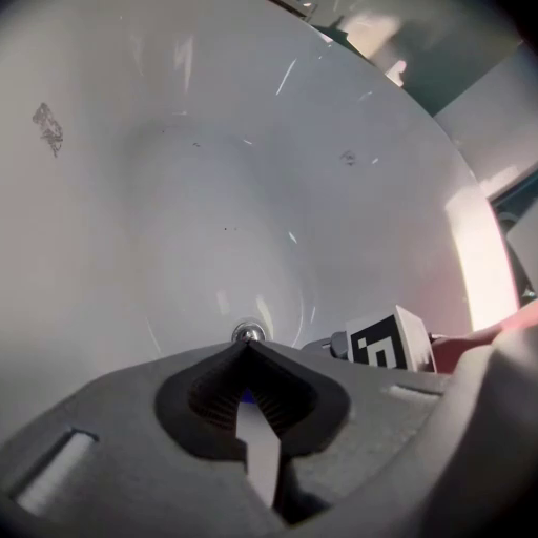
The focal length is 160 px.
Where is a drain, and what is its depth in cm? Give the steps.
Location: (249, 331)
Edges: (233, 331), (264, 331)
Span in pixels = 264 - 233 = 31 px
True span ≈ 6.2 cm
Distance from the camera = focal length · true span / span in pixels = 160 · 6.2 / 31 = 32.0 cm
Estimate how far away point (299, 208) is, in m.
0.37
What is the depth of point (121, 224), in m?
0.28
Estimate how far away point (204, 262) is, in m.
0.31
